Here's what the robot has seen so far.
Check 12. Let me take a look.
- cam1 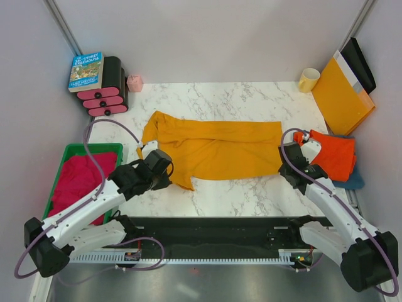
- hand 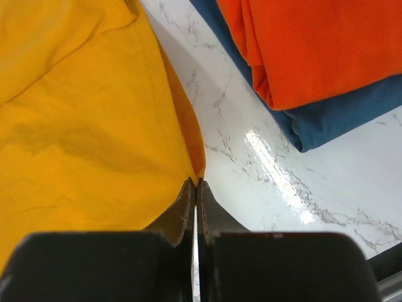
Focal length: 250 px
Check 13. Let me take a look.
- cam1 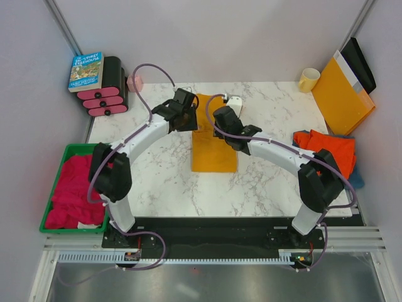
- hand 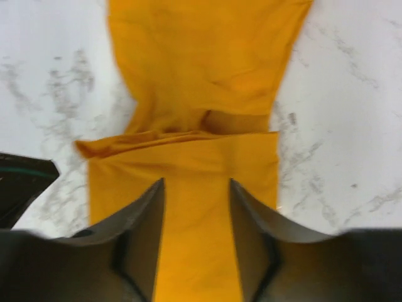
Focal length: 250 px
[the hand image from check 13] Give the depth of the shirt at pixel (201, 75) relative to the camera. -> 267 millimetres
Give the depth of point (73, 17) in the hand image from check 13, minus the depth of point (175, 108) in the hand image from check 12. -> 88 millimetres
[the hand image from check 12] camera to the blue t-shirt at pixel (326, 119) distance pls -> 194 millimetres
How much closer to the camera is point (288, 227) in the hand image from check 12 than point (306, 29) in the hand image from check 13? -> 43 millimetres
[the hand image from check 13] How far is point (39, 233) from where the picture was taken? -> 304 millimetres
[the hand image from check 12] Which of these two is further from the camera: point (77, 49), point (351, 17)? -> point (77, 49)
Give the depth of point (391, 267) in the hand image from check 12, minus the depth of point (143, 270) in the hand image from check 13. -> 137 millimetres
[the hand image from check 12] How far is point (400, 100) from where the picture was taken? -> 193 millimetres
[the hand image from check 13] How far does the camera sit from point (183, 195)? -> 249 millimetres
